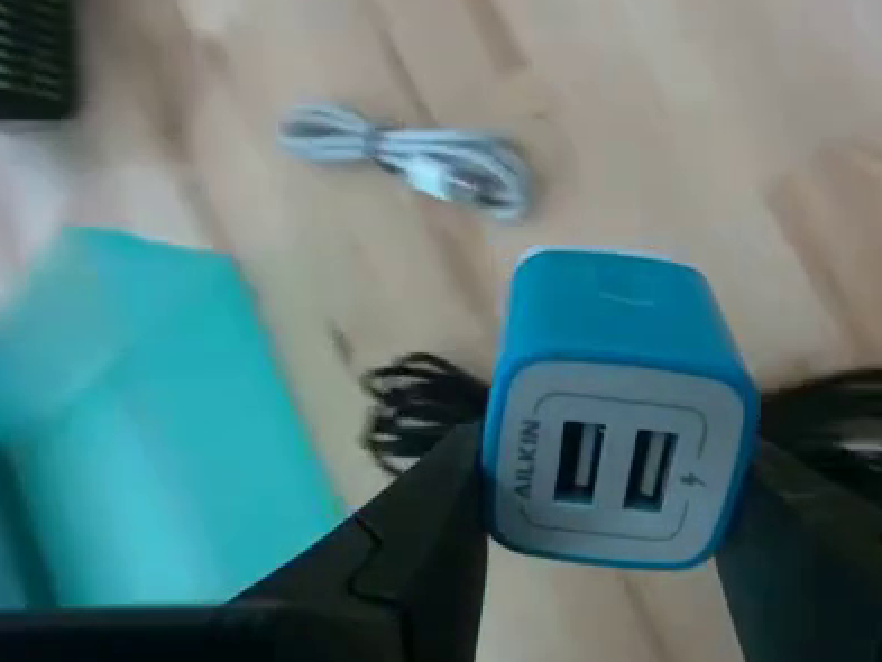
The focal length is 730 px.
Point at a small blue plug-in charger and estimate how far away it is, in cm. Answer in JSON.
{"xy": [620, 434], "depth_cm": 9.1}
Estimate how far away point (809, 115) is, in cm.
22.2
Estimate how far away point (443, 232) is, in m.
0.285
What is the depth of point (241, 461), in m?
0.278
